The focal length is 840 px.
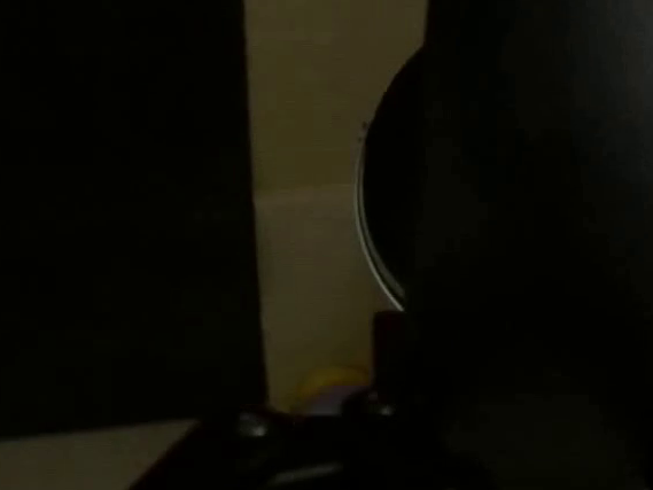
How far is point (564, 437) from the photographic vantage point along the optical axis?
0.452 ft

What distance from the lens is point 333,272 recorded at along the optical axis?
728 millimetres

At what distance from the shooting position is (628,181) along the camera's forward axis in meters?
0.13

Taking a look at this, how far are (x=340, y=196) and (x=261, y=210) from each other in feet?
0.21

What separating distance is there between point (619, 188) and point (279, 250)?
586 millimetres

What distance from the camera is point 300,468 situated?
117 millimetres

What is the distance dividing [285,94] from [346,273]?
0.586 ft

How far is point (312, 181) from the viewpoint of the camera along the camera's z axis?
0.68 m

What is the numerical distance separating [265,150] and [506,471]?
0.53 meters

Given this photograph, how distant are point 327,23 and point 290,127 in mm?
85

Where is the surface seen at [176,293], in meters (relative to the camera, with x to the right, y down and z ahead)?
(-0.125, 0.041, 0.709)

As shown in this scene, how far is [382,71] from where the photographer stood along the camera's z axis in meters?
0.62

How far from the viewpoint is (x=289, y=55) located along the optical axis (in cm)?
60.7

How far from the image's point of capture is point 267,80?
0.62 metres

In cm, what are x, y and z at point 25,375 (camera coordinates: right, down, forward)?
(-25.9, 11.4, 74.1)

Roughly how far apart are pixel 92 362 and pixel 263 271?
171 mm

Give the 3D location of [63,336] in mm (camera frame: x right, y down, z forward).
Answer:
(-221, 78, 721)

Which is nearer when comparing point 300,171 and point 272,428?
point 272,428

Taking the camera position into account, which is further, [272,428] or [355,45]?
[355,45]

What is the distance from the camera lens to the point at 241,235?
68.4 centimetres
